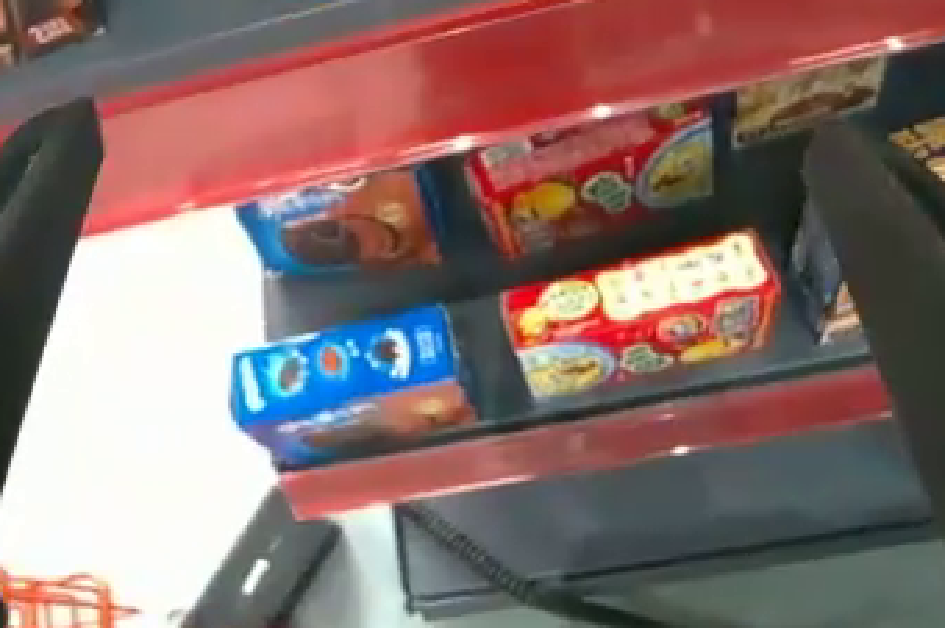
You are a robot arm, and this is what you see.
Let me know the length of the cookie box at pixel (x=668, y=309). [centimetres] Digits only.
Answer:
14.6
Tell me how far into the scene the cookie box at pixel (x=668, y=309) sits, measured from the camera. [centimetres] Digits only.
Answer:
49.2
